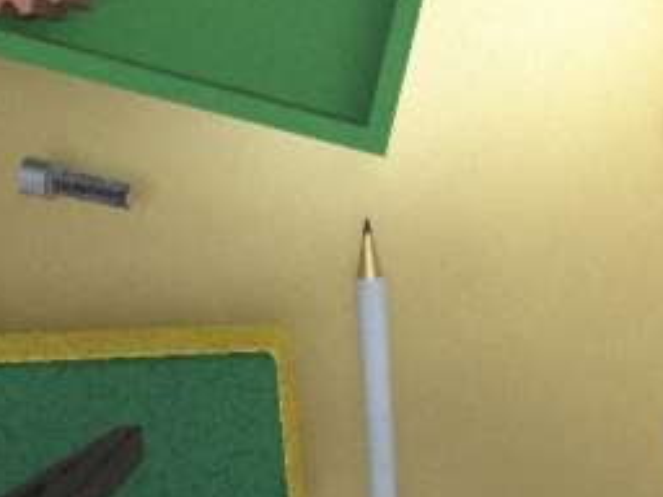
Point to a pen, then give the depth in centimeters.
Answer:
[376, 392], 21.8 centimeters

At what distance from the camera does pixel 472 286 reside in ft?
0.71

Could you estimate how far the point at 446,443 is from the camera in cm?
23.0

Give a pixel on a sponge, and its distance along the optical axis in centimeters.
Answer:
(66, 394), 20.2 centimeters

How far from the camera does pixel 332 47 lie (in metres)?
0.20

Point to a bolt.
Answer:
(71, 182)

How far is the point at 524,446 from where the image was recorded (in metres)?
0.23

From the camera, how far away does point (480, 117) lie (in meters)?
0.21
